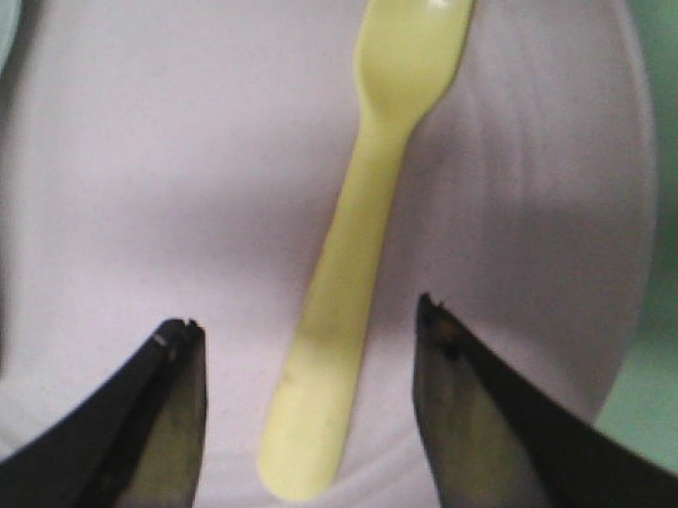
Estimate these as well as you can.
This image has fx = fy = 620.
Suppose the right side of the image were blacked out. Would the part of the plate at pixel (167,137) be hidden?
No
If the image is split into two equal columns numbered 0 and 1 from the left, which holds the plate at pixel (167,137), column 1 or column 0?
Column 0
